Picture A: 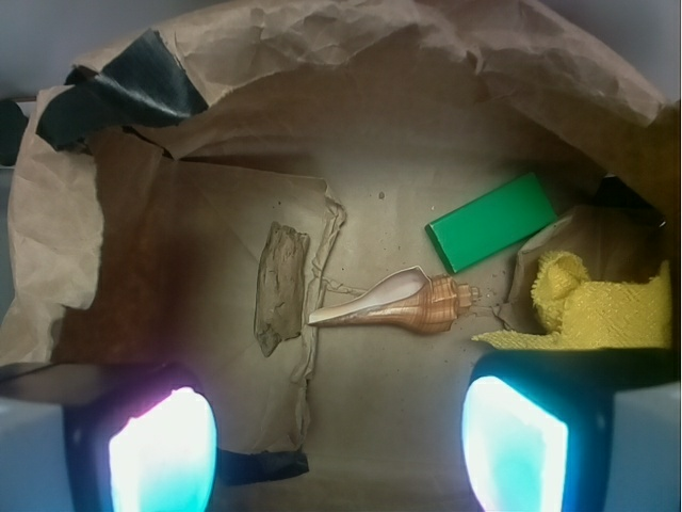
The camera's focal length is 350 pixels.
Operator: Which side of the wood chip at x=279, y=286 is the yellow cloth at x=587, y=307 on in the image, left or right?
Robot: right
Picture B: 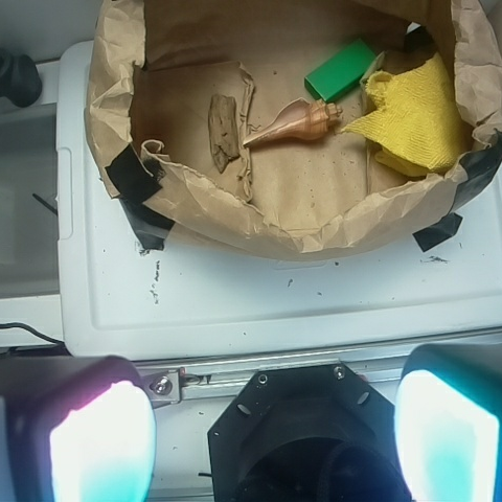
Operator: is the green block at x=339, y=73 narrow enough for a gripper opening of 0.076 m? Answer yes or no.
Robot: yes
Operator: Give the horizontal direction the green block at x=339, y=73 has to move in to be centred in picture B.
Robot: left
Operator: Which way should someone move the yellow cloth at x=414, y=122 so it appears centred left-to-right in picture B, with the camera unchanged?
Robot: left
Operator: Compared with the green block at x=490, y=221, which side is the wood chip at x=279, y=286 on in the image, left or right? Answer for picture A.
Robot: left
